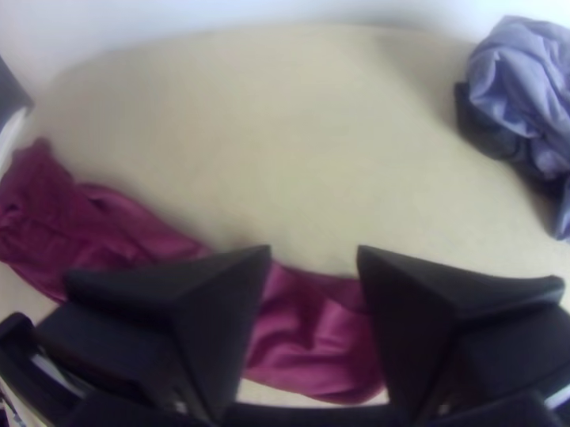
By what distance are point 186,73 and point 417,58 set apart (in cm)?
32.0

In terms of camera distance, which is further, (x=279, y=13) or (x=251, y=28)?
(x=279, y=13)

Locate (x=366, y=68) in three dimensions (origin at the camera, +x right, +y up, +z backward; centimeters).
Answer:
(9.4, 17.1, -27.9)

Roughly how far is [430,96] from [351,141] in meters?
0.113

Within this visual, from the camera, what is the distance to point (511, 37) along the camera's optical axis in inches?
5.51

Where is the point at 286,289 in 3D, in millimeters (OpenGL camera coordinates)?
(1, -52, -181)

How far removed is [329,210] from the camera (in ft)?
0.708

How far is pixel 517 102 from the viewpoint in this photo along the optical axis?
0.157 meters

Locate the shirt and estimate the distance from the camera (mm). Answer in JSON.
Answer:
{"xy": [313, 341], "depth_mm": 160}

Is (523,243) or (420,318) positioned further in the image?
(523,243)

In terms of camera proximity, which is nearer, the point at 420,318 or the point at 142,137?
the point at 420,318

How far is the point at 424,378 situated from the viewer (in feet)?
0.161

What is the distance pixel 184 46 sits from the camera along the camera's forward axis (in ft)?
1.247

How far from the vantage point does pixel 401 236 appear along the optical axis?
196 mm

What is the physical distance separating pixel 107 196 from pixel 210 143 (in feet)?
0.414

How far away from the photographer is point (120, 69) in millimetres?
401

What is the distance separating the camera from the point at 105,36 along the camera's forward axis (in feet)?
1.707

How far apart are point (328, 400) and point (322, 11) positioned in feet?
1.882
